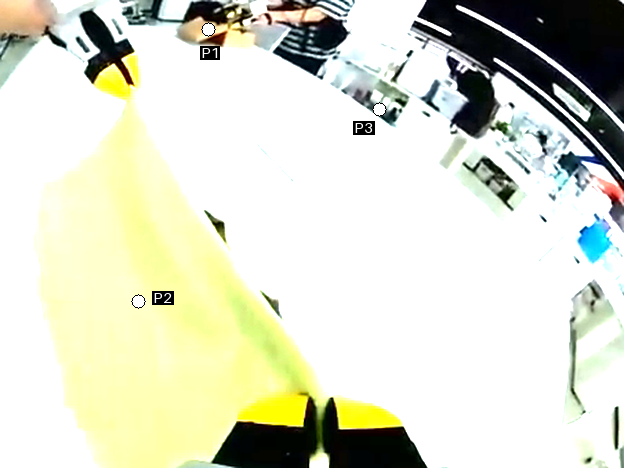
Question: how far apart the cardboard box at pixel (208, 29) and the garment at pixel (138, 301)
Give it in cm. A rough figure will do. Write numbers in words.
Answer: One hundred twenty-six centimetres.

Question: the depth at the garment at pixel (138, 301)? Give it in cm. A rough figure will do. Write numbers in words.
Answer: Nineteen centimetres.

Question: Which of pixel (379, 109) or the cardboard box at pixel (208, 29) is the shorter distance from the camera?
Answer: The cardboard box at pixel (208, 29).

